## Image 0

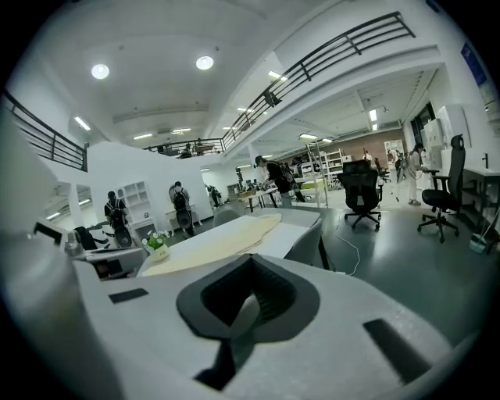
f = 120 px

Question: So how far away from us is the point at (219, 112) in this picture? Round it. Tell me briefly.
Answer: I'd estimate 5.4 m.

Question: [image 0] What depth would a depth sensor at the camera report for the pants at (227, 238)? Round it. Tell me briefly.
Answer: Maybe 0.7 m.

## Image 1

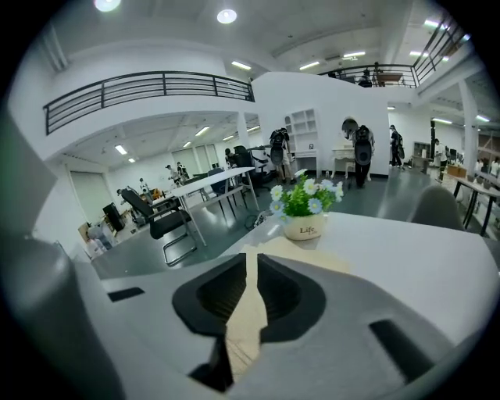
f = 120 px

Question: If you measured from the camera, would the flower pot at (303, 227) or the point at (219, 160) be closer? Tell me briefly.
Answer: The flower pot at (303, 227) is nearer the lens.

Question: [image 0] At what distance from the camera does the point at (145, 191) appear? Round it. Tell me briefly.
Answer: 2.9 m or so.

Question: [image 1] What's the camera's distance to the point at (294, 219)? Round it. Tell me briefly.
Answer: 0.3 m from the camera.

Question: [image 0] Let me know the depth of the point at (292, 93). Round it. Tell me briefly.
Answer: About 2.1 m.

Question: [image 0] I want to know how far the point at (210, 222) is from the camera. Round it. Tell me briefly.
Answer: It's about 3.8 m away.

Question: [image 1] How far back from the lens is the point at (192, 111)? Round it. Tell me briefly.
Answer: 2.5 m from the camera.

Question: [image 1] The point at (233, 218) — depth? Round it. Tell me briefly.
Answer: Roughly 2.0 m.

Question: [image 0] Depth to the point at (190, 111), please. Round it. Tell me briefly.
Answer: Roughly 5.5 m from the viewpoint.

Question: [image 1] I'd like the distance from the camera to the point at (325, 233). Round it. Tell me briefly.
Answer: 0.3 m or so.

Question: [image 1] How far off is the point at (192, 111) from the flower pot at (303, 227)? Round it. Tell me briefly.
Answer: About 3.6 m.

